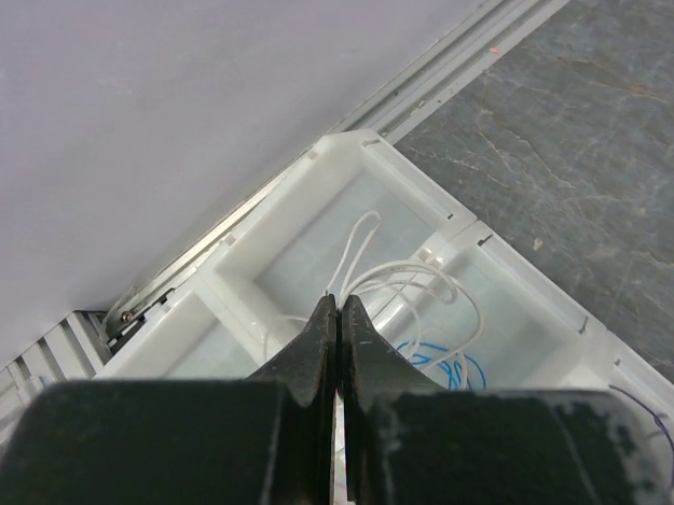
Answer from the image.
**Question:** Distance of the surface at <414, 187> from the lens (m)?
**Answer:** 0.330 m

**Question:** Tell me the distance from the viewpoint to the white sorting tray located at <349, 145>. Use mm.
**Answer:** 335 mm

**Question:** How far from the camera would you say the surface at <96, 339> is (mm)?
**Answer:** 426 mm

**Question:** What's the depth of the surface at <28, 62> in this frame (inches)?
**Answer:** 8.5 in

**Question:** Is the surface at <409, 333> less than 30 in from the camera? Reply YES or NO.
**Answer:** YES

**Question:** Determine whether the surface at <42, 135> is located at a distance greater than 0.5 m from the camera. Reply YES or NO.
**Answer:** NO

